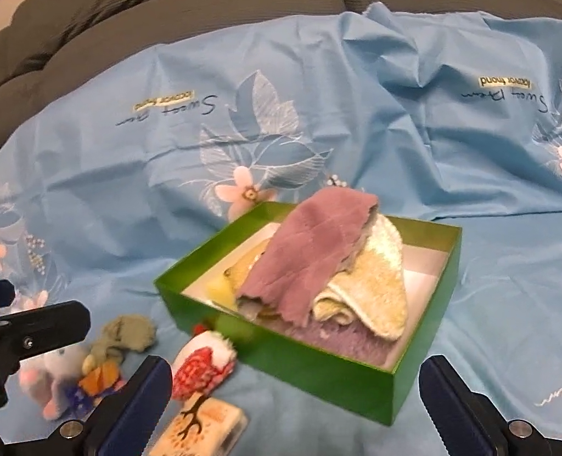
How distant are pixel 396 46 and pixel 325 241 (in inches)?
13.96

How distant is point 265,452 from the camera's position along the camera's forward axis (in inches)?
8.65

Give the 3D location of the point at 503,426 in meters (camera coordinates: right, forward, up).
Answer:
(0.056, 0.061, -0.049)

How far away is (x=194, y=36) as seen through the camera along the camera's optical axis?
553 millimetres

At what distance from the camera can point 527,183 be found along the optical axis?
17.61 inches

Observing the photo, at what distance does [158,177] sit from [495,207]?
51.7cm

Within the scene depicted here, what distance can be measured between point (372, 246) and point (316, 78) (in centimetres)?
27.1

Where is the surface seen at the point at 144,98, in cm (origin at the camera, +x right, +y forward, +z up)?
(-21.6, 48.1, 21.0)

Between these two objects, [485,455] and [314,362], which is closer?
[485,455]

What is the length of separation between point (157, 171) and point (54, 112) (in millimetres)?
281

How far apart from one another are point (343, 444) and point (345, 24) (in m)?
0.521

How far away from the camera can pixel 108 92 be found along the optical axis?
49.4cm

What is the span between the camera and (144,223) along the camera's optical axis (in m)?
0.500

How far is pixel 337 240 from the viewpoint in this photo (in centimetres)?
29.2

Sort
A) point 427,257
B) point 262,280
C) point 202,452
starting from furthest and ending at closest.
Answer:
point 427,257
point 262,280
point 202,452

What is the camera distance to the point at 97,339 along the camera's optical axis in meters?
0.354

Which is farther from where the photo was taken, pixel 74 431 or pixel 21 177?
pixel 21 177

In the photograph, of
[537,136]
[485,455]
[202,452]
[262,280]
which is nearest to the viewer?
[485,455]

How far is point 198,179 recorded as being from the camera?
46.8 centimetres

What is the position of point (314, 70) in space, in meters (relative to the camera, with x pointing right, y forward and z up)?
(0.043, 0.434, 0.220)

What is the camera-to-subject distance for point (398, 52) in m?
0.449

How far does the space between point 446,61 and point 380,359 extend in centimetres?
41.7

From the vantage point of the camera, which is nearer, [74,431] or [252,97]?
[74,431]
